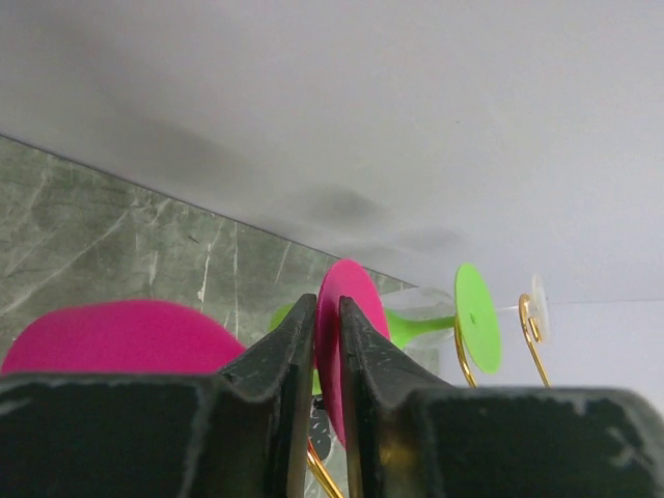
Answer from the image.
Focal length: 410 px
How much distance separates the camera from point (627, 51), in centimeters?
about 19.8 cm

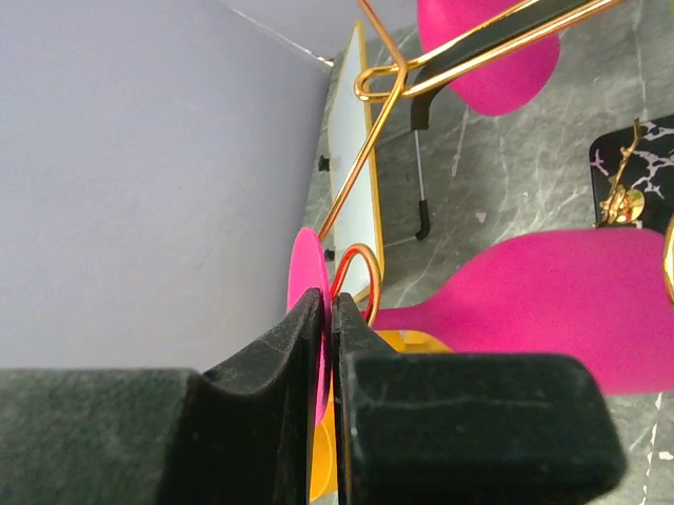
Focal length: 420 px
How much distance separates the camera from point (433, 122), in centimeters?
about 52.6 cm

